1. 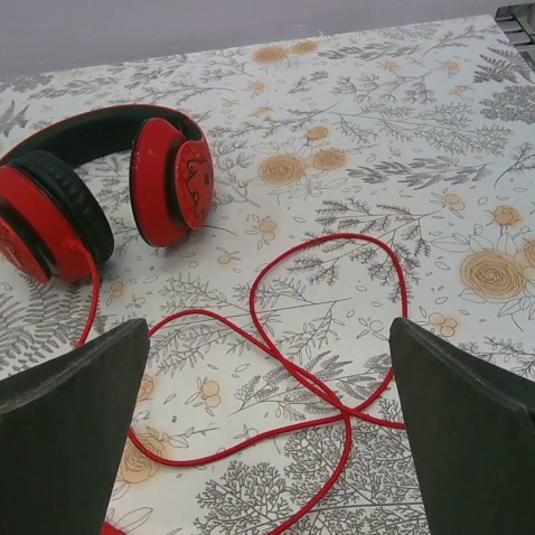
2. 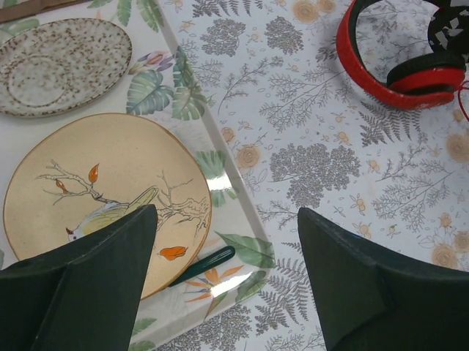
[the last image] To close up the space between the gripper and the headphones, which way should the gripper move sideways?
right
